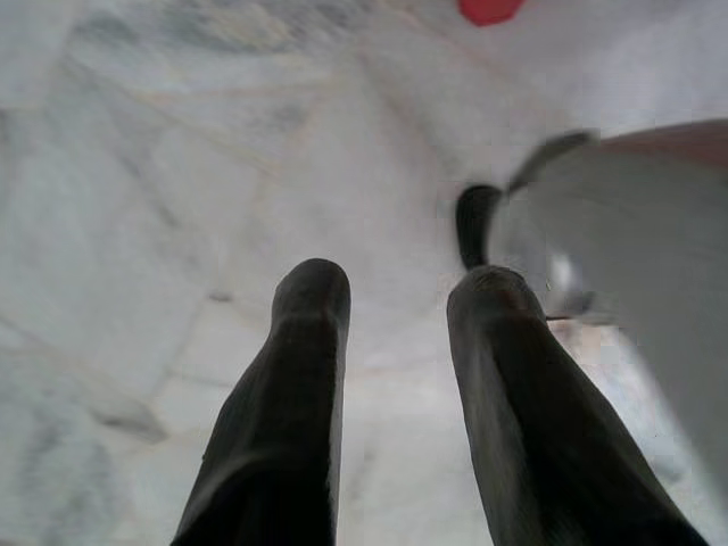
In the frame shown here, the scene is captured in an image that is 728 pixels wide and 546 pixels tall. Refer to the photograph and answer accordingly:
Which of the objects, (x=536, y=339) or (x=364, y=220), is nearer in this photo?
(x=536, y=339)

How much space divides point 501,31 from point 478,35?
2.7 cm

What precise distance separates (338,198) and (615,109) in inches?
13.95

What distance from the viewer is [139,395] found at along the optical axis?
2.177 ft

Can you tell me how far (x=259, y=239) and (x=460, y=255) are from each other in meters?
0.262

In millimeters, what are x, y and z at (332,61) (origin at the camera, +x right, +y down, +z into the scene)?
(-46, -265, 563)

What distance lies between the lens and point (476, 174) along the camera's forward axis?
1.881 ft

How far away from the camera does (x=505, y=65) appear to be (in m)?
0.550

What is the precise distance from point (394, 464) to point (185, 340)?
1.115ft

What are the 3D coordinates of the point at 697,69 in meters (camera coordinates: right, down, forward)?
(0.391, -0.247, 0.544)

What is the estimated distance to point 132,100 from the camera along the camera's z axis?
59.1 cm

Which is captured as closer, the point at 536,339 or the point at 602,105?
the point at 536,339

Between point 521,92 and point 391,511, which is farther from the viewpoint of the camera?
point 391,511

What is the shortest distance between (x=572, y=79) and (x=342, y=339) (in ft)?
1.915

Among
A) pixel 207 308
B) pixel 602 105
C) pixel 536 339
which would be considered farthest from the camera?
pixel 207 308

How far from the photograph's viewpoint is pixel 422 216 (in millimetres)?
587

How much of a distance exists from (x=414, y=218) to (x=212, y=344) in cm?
32.7

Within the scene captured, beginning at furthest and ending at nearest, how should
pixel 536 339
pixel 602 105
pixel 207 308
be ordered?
pixel 207 308 → pixel 602 105 → pixel 536 339

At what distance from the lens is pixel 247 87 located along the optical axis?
1.891 feet

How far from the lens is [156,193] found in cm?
60.9

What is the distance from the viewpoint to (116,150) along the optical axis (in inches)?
23.78

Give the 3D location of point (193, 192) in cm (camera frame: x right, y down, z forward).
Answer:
(-23.2, -11.1, 60.5)

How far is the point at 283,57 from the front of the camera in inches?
22.32
